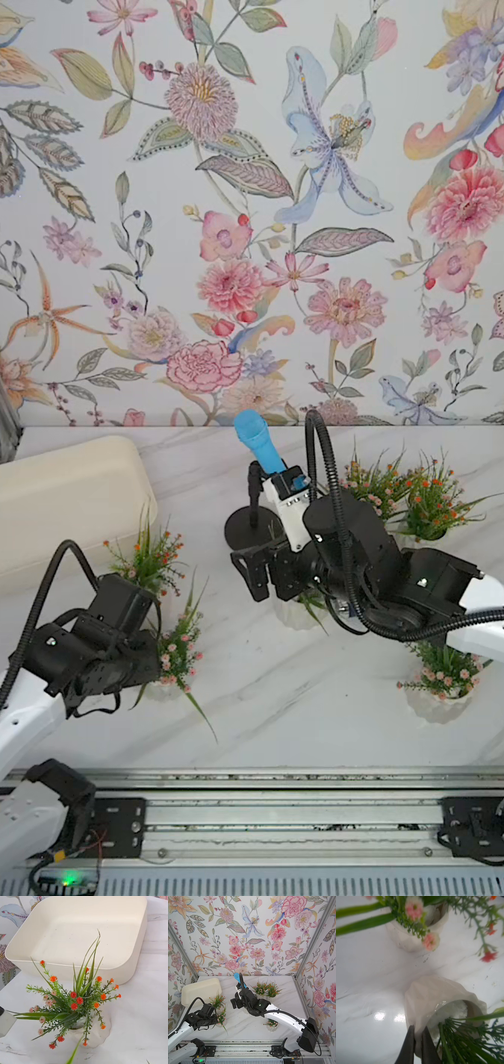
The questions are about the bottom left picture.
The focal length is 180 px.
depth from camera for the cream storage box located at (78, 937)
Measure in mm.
610 mm
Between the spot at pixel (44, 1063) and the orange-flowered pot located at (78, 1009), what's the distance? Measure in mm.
205 mm
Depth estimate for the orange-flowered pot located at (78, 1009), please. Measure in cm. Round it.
27 cm
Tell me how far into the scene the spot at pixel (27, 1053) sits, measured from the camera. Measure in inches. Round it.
17 in
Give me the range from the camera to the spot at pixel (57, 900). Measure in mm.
636 mm
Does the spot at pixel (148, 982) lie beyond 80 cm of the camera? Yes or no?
no
